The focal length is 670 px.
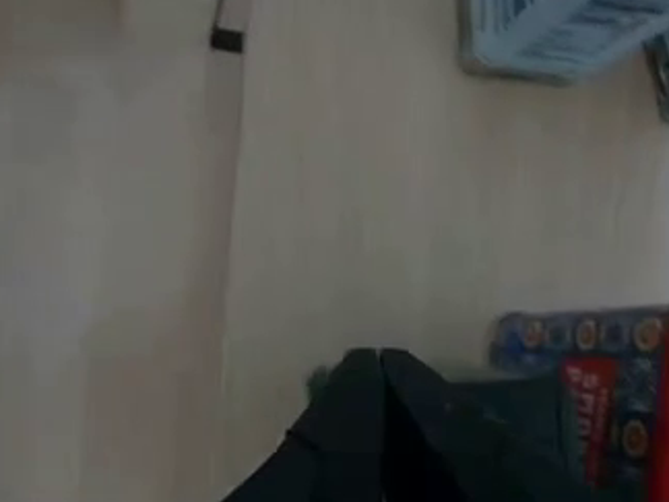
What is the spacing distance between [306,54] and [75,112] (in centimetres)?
16.5

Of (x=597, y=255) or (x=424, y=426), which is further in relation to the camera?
(x=597, y=255)

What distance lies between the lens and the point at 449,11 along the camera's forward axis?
0.722 ft

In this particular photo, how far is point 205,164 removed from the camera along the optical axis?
13.31 inches

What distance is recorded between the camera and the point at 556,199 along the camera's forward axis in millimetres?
223

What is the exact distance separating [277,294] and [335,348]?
0.077ft

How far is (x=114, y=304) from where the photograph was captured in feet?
1.043

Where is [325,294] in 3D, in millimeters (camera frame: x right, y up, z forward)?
(-3, -13, 199)

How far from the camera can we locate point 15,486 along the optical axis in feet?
0.972

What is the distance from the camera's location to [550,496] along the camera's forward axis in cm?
6.2

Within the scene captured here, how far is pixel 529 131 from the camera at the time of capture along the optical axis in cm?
22.3

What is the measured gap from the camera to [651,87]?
0.772 feet

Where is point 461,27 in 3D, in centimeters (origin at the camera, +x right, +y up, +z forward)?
(4.1, 7.2, 22.0)

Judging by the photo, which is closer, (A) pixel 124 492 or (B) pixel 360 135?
(B) pixel 360 135

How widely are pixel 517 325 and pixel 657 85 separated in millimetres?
102

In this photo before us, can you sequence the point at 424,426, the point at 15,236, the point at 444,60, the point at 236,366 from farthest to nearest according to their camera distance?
the point at 15,236, the point at 444,60, the point at 236,366, the point at 424,426

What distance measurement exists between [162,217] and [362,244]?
6.15 inches

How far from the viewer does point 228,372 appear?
0.619ft

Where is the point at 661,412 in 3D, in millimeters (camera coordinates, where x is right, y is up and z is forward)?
(64, -31, 132)

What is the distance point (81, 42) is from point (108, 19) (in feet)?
0.059

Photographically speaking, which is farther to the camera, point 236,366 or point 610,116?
point 610,116

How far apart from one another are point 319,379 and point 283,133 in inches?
2.90

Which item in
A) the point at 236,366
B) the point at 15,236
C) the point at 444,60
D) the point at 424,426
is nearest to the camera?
the point at 424,426
